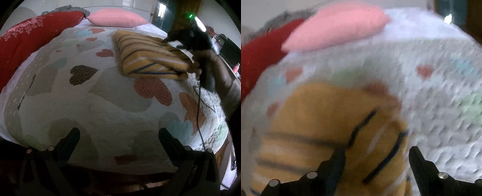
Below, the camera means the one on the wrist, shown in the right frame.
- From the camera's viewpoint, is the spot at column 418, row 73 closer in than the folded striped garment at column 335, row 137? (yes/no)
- No
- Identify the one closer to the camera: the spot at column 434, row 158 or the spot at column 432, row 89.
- The spot at column 434, row 158
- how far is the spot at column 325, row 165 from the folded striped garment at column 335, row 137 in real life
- Approx. 55mm
